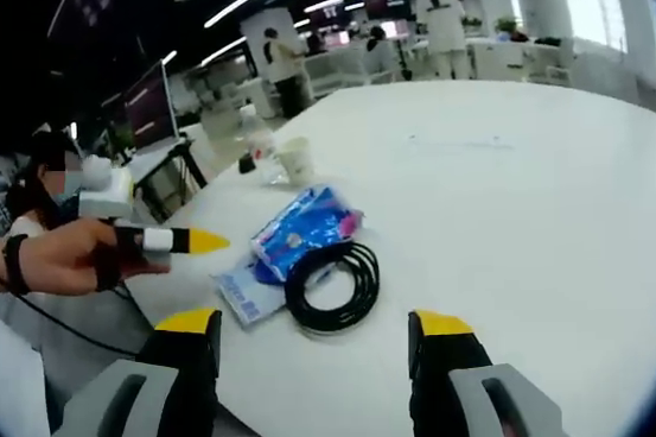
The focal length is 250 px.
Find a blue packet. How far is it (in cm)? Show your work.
Position in the image: (316, 221)
Opposite edges: (260, 259), (344, 202)
Span in the image = sqrt((344 - 260)^2 + (259 - 202)^2) = 102 px
Physical span: about 13.8 cm
Depth = focal length * physical span / span in the image = 250 * 13.8 / 102 = 33.8 cm
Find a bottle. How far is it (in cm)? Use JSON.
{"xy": [258, 135], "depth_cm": 49.7}
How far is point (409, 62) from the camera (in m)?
2.679
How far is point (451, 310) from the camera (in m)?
0.208
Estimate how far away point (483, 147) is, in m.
0.412
